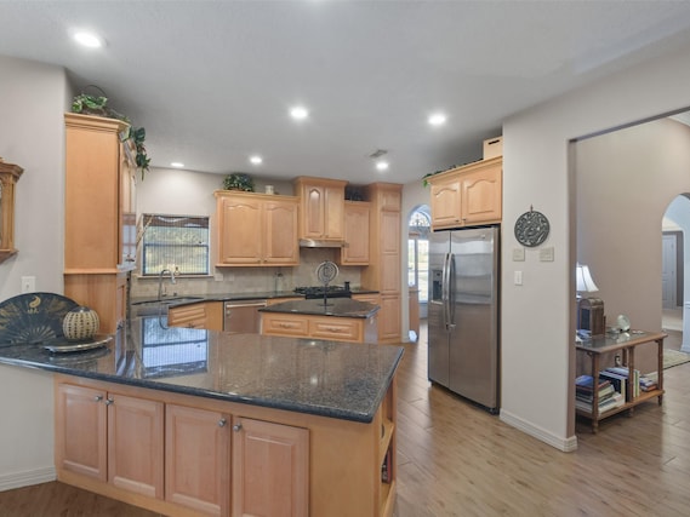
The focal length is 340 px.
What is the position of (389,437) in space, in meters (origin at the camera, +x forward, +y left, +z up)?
(1.74, -0.23, -0.93)

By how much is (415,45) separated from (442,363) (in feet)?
9.75

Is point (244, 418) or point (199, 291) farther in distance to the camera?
point (199, 291)

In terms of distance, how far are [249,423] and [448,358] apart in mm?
2627

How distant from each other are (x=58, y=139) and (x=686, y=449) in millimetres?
4767

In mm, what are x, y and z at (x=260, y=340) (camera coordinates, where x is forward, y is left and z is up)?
(2204, 569, -548)

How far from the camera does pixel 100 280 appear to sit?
2119 mm

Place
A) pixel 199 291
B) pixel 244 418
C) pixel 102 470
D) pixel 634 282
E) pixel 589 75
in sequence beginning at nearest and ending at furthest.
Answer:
pixel 244 418 < pixel 102 470 < pixel 589 75 < pixel 634 282 < pixel 199 291

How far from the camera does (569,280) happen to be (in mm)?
2514

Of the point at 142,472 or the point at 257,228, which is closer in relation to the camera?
the point at 142,472

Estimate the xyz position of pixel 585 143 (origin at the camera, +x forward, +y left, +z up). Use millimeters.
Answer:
(3393, -2333, 1124)

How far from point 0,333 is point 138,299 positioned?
227cm

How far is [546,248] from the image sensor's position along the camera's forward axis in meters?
2.65

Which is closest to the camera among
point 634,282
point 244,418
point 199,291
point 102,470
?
point 244,418

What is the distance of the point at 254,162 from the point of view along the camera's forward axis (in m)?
4.22

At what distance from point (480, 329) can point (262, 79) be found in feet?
9.05

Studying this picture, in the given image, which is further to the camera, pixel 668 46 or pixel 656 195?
pixel 656 195

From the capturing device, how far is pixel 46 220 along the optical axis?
6.41 ft

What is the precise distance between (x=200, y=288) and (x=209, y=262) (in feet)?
1.29

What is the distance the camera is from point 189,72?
2.12 metres

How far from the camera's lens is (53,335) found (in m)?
1.99

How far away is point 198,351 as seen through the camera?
192 centimetres

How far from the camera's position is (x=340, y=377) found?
1.55m
